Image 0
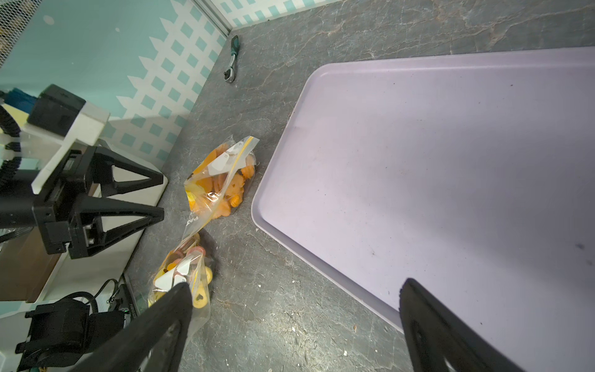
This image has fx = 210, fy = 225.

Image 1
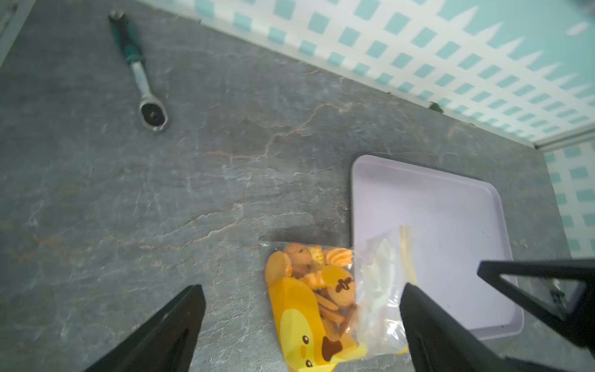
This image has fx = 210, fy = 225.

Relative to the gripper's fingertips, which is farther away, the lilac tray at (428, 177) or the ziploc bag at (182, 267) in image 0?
ziploc bag
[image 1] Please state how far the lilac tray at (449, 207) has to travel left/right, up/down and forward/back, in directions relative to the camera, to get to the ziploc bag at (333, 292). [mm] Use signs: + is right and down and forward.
[-257, +65, -182]
